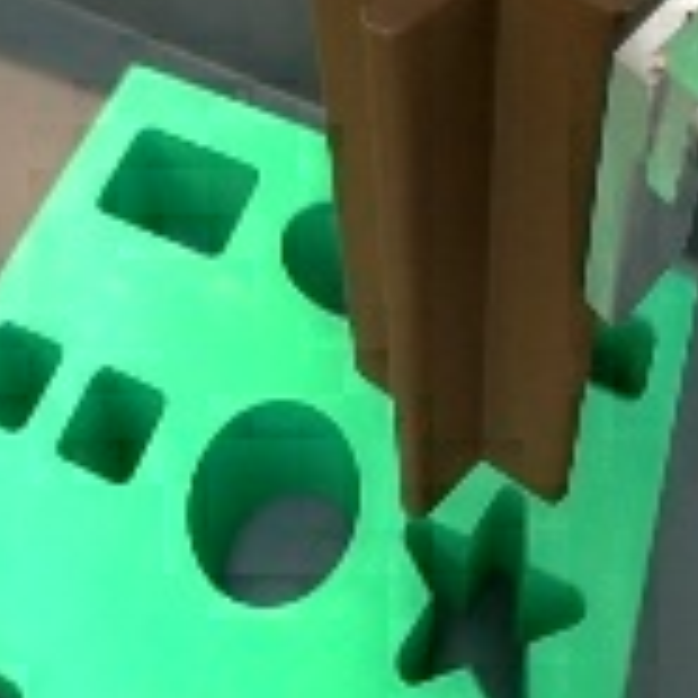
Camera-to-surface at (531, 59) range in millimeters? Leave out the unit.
114
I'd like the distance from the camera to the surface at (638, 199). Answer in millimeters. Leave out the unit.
113
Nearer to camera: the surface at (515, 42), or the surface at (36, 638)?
surface at (515, 42)
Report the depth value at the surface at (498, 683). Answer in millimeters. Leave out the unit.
293
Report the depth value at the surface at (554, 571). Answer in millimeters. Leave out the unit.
259
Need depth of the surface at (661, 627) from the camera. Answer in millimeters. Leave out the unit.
299
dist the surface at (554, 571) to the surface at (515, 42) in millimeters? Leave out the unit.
170
